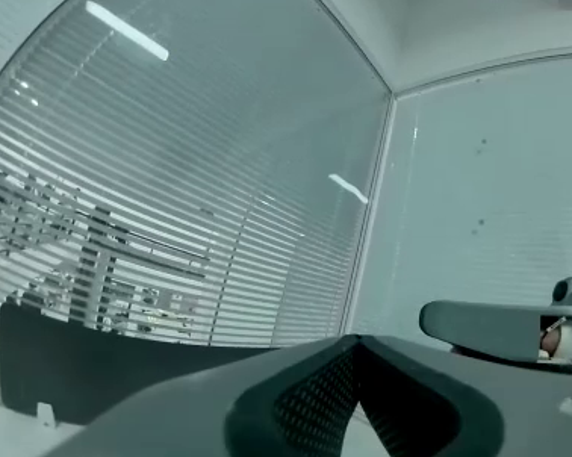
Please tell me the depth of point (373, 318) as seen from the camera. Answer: 80.9 centimetres
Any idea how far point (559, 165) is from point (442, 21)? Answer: 132.8 centimetres
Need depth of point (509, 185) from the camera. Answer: 51.7 centimetres
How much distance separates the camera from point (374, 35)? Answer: 96.4 centimetres
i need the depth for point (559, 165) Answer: 37.9 centimetres
